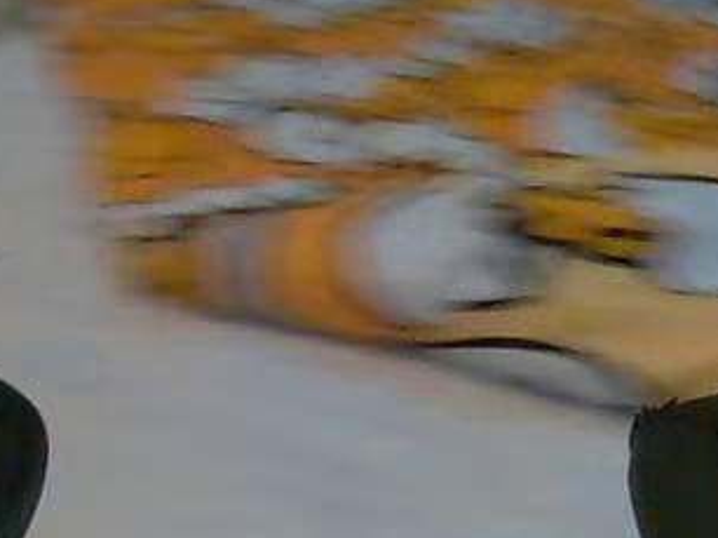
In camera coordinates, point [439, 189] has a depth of 539 mm.
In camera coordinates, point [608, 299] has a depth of 456 mm.
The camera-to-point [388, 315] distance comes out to 495 mm.
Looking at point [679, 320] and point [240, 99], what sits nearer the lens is point [679, 320].
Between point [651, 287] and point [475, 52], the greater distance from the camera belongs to point [475, 52].
